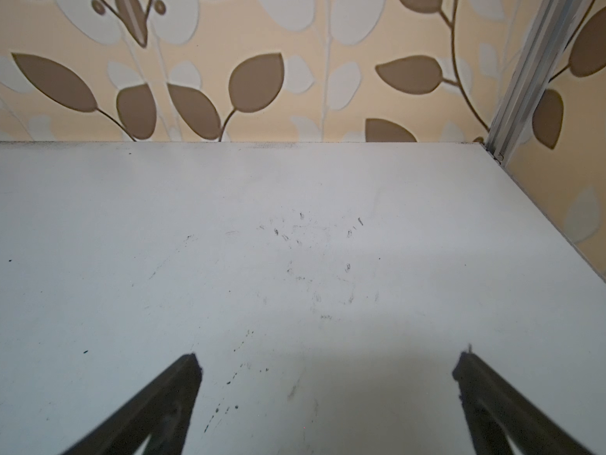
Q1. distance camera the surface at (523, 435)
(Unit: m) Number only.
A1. 0.060

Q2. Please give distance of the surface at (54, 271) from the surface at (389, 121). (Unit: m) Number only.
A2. 0.487

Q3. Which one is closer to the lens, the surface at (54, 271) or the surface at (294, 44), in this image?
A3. surface at (54, 271)

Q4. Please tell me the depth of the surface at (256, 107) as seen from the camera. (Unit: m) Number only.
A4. 0.464

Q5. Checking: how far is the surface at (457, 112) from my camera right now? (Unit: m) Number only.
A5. 0.432

